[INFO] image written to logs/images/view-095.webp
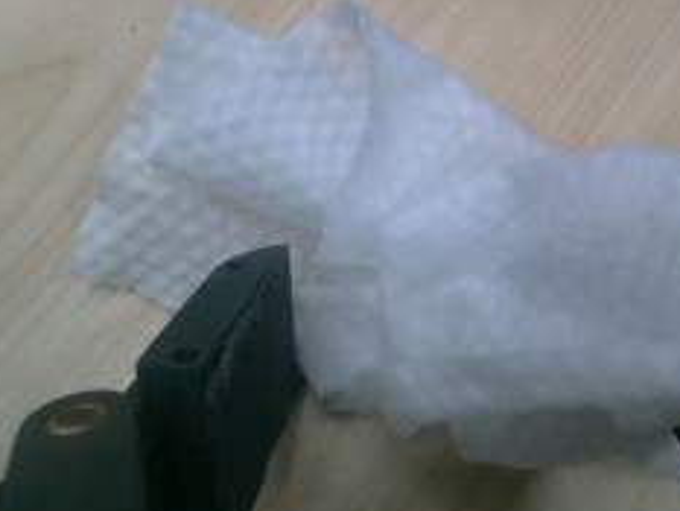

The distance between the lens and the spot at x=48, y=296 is 11.3 cm.
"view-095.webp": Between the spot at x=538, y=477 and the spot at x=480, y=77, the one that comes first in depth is the spot at x=538, y=477.
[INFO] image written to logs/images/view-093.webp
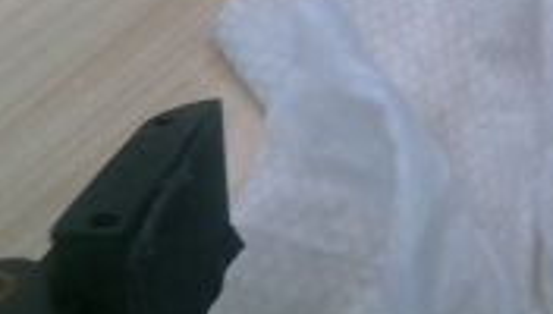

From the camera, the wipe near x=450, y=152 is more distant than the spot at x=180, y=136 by 5.3 cm.
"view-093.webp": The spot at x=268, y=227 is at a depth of 13.5 cm.
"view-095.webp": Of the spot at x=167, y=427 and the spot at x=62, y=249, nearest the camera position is the spot at x=167, y=427.
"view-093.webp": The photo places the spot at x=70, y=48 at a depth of 15.3 cm.
